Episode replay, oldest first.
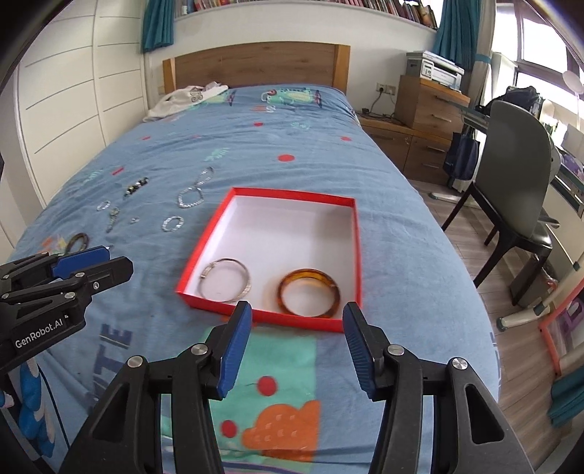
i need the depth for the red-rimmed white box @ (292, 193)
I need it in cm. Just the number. 35.0
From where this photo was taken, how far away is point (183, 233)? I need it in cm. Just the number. 33.1
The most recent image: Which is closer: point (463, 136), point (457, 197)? point (463, 136)
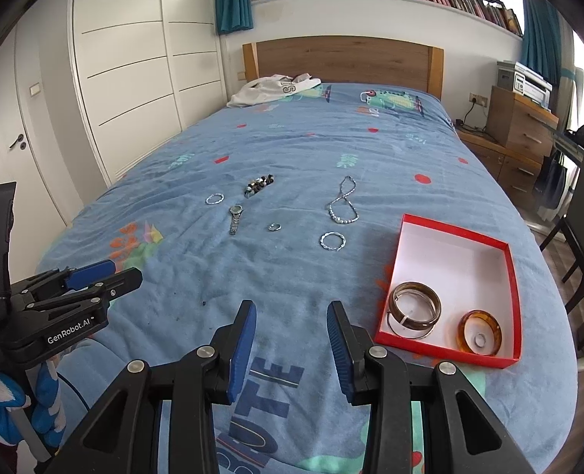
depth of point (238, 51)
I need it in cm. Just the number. 155.6
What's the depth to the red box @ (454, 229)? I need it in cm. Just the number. 31.4
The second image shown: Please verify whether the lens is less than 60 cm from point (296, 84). No.
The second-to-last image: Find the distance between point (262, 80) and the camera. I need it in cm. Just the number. 137.8
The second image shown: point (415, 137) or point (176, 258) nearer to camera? point (176, 258)
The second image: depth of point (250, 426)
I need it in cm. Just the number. 18.9
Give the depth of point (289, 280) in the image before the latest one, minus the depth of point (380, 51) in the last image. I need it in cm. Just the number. -94.9
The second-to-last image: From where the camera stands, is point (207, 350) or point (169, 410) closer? point (207, 350)
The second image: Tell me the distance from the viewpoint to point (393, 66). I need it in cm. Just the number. 126.5
